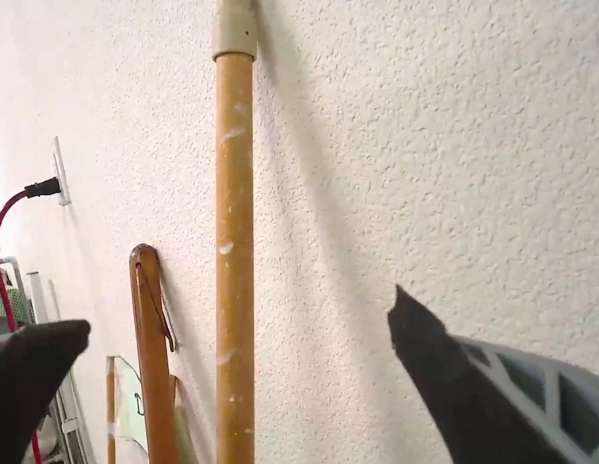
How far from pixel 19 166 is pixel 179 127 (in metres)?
0.852

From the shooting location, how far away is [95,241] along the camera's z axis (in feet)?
2.333

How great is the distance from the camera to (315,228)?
0.331 metres

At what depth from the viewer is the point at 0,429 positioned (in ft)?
0.254

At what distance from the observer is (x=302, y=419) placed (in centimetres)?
39.1

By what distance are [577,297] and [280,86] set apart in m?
0.213

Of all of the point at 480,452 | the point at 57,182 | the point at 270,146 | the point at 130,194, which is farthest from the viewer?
the point at 57,182

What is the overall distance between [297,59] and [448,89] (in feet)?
0.359

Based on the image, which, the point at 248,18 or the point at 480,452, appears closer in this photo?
the point at 480,452

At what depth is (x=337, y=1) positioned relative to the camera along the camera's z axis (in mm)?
273

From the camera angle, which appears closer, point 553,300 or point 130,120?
point 553,300

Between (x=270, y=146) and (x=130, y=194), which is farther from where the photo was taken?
(x=130, y=194)

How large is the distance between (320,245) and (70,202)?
0.594 metres

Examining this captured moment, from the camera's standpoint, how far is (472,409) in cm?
8.5

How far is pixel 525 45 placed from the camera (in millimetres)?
204

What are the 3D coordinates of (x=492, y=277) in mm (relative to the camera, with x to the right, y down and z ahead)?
(93, 22, 242)

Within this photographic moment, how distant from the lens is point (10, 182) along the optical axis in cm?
121.4

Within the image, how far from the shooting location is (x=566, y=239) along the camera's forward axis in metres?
0.212

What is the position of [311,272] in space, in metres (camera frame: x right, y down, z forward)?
(0.010, 0.028, 0.345)

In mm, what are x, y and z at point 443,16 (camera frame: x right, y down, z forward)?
(69, -100, 228)

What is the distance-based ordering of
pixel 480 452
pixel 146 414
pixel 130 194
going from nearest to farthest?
pixel 480 452 < pixel 146 414 < pixel 130 194

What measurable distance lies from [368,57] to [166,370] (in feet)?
1.271

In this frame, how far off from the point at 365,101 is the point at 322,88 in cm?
3.4
